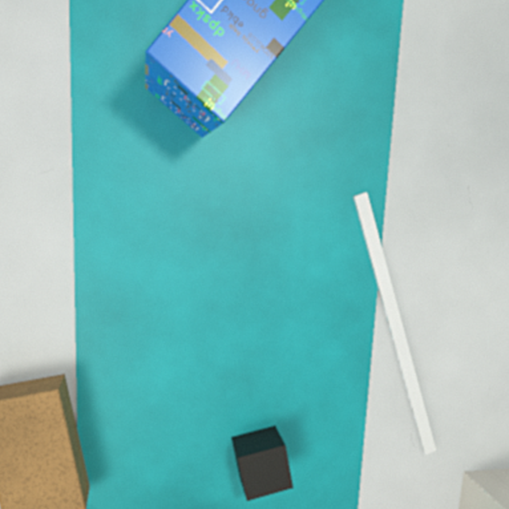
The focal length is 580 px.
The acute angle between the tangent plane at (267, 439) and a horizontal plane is 90°.
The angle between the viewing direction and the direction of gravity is 13°.
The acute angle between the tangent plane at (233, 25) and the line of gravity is 90°.
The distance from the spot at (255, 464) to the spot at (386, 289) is 152 millimetres.
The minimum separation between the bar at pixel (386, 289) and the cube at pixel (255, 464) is 102 millimetres.
